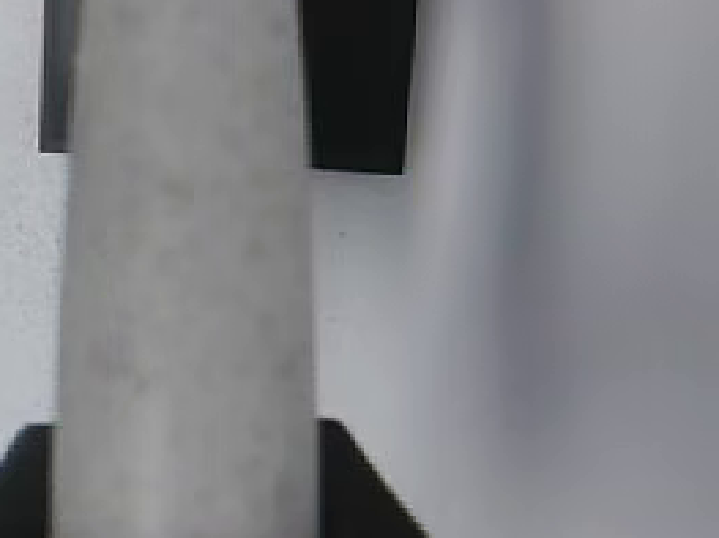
distance from camera to the spot at pixel 649,296? (Unit: mm) A rough figure will do. Say it as you would aloud.

three hundred three millimetres

In the actual world, the spot at pixel 288,536 is how far from the spot at pixel 687,421? (Unit: mm) A rough figure will do. Say it as you would aloud.

two hundred thirty-six millimetres

How far away does the spot at pixel 687,421 sit from the point where this was shot? (Unit: mm) A rough figure will do. Say it as you would aloud.

three hundred ten millimetres

How do the spot at pixel 220,361 and the spot at pixel 714,536 compare, which is closer to the camera?

the spot at pixel 220,361

The spot at pixel 288,536 — depth? (Unit: mm) A rough figure will do. Say it as you would aloud.

eighty-seven millimetres

Between the spot at pixel 220,361 and the spot at pixel 714,536, what's the distance? (Unit: mm) A rough figure will do. Say it as you would aloud.

two hundred fifty-five millimetres

